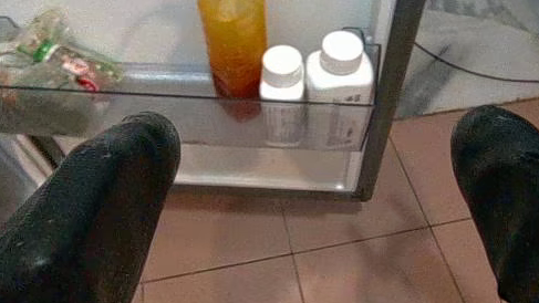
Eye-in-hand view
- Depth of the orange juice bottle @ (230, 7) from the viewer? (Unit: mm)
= 429
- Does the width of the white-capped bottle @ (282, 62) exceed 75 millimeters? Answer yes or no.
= No.
